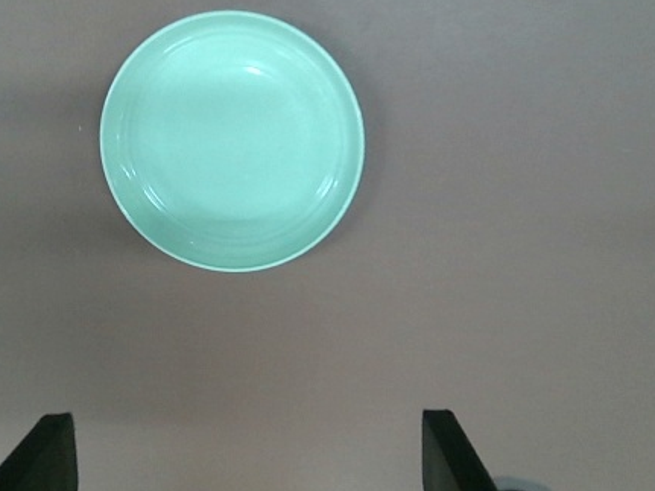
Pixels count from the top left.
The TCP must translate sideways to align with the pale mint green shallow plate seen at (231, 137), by 3 centimeters left.
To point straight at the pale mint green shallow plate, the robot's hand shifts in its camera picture up.
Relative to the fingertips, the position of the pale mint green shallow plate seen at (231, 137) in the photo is higher.
